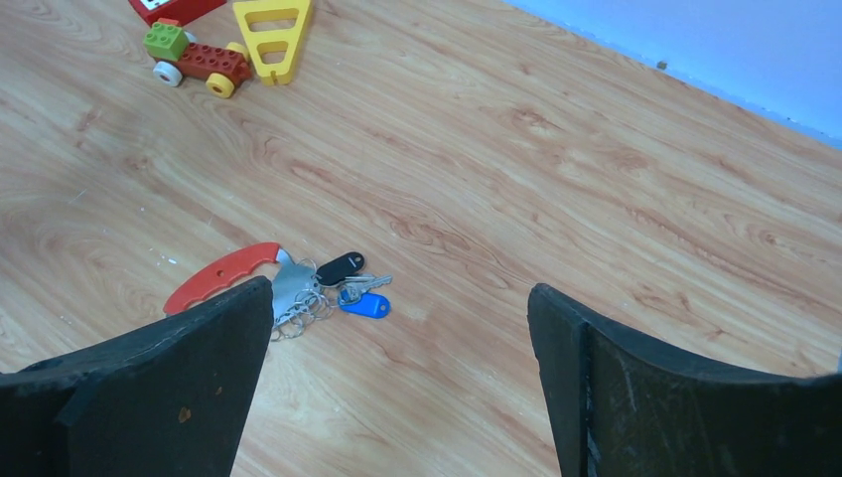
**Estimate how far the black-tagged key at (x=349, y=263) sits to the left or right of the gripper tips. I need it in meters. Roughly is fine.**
0.06 m left

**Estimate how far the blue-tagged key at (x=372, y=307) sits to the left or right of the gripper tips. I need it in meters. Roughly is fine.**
0.04 m left

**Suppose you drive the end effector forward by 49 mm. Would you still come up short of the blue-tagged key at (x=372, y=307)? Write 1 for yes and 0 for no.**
1

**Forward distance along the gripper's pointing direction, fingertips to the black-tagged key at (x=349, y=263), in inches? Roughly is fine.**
6 in

